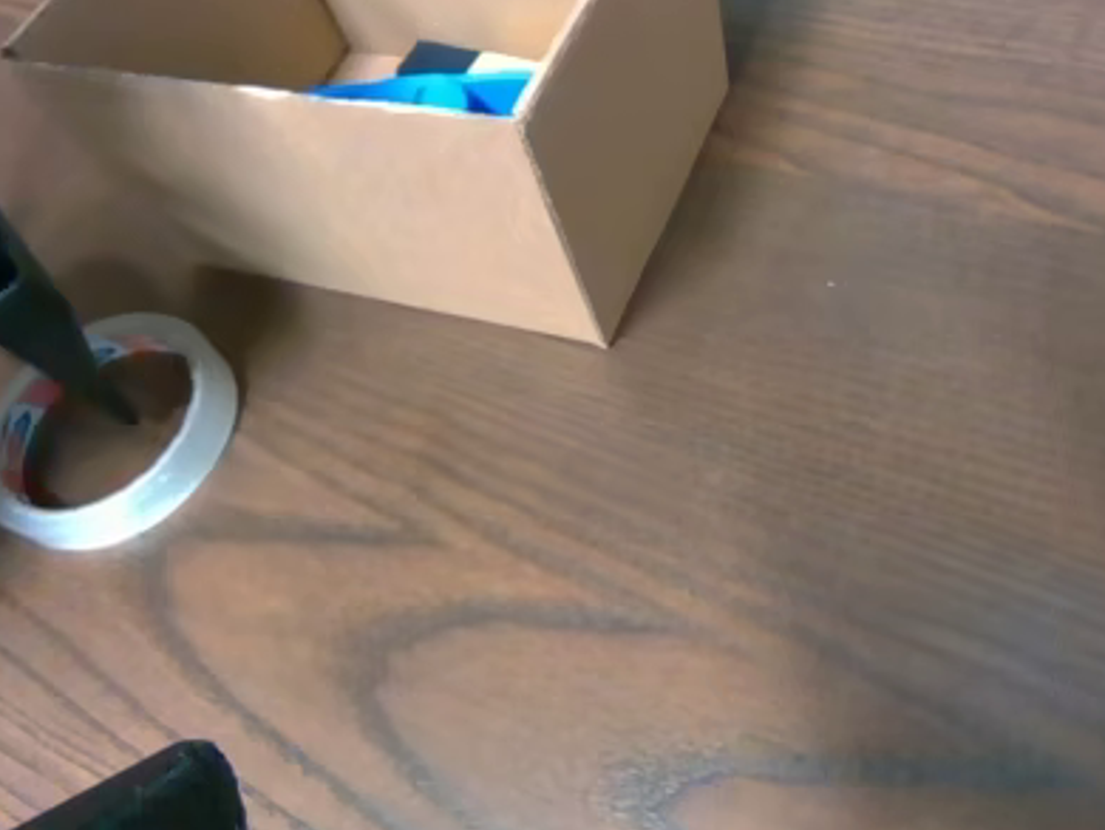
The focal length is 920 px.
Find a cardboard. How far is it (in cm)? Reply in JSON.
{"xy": [483, 216], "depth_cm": 27.5}
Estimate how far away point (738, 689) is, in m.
0.257
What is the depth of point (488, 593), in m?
0.283
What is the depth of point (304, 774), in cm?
26.6
